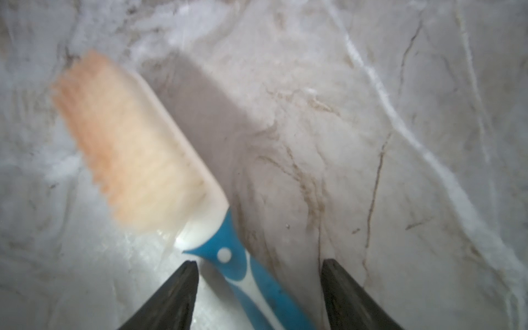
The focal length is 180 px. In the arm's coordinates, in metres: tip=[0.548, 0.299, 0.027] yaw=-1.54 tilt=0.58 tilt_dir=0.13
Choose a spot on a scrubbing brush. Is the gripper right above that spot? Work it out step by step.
Scrubbing brush: at (128, 142)
Going straight down, the gripper lands at: (261, 269)
Error right in the image ≈ -0.055 m
Error up in the image ≈ 0.057 m
Image right, in the arm's axes = (cos(yaw), sin(yaw)) = (cos(-1.54), sin(-1.54)) = (0.031, -1.000)
Image up, in the arm's axes = (-sin(yaw), cos(yaw)) = (1.000, 0.031)
Move = error right · image right + error up · image up = -0.055 · (0.031, -1.000) + 0.057 · (1.000, 0.031) = (0.055, 0.057) m
Target = tip + move = (0.548, 0.299) + (0.055, 0.057) = (0.603, 0.356) m
Length of the move = √(0.055² + 0.057²) = 0.079 m
Lined up (within 0.02 m)? 0.079 ≥ 0.02, so no
